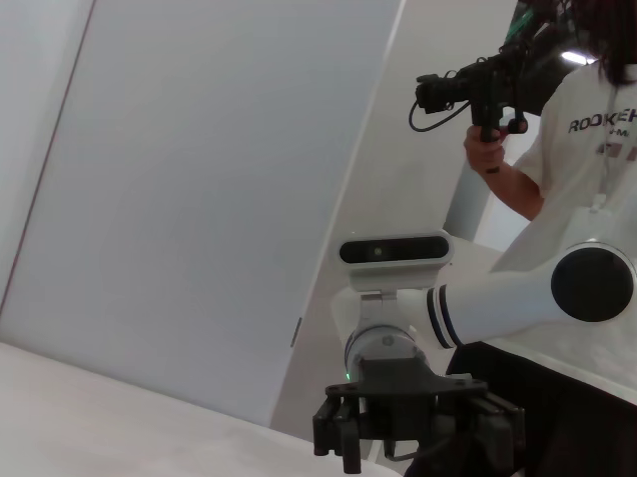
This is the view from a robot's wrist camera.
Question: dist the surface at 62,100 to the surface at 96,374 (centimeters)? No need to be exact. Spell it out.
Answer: Thirty-seven centimetres

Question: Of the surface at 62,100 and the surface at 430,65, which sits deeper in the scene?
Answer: The surface at 430,65

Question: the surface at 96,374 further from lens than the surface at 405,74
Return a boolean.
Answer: False

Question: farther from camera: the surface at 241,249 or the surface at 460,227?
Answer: The surface at 460,227

